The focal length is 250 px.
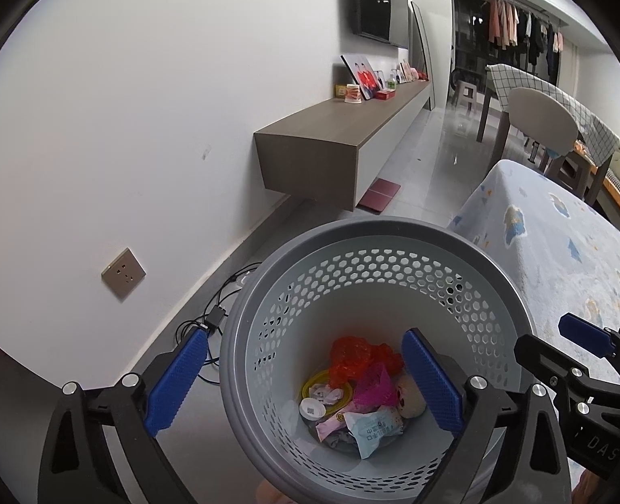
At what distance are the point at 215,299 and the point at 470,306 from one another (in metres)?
0.692

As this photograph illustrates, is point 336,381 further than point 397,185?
No

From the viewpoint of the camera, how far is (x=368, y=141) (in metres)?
0.613

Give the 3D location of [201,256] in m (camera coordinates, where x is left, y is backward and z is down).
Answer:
(0.303, -0.644, 0.010)

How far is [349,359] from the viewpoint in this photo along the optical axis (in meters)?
0.321

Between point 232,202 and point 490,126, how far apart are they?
11.135ft

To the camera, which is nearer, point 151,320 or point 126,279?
point 126,279

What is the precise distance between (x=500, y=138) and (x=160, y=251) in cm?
153.9

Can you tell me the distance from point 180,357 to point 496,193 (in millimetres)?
542

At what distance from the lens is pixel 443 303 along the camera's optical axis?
0.854 feet

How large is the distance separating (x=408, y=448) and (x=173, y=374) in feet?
1.087

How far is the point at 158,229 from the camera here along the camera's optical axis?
0.492m

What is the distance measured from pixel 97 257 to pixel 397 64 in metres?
2.560

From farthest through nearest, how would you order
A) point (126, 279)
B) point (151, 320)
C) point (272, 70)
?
point (272, 70) > point (151, 320) > point (126, 279)

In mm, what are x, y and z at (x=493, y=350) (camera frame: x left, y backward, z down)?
(-185, -183, 97)

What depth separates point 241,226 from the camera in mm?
763

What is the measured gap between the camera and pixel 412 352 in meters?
0.095

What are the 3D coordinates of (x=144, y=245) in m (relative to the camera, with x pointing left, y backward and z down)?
(0.372, -0.467, -0.017)

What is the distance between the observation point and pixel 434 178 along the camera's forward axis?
1.190 metres

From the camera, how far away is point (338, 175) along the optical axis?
0.637 m

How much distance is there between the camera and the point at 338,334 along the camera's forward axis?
33.7 cm

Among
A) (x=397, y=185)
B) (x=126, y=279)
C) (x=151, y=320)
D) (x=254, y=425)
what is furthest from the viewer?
(x=397, y=185)

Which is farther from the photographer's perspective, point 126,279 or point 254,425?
point 126,279
